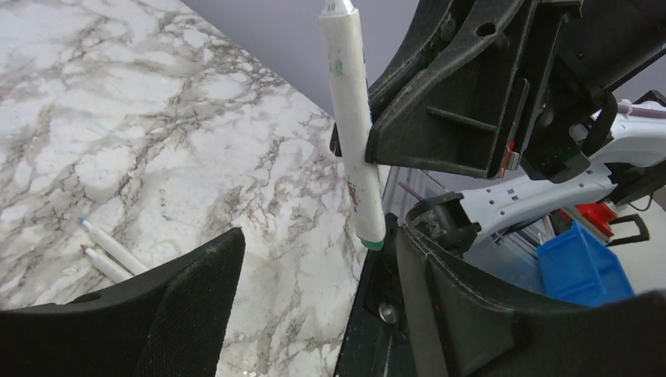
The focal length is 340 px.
In image terms, which way, right or left, should the gripper shift to go from the white-barrelled pen at (104,265) over to the white pen at (338,19)?
Options: right | left
Answer: right
Cutting a strip off one side of this photo to lose the white-barrelled pen at (104,265) but keep the white pen at (338,19), which side should I cut, left or right?
Options: right | left
Answer: left
Does the white-barrelled pen at (104,265) fail to be nearer the camera than the white pen at (338,19)?
Options: yes | no
Answer: yes
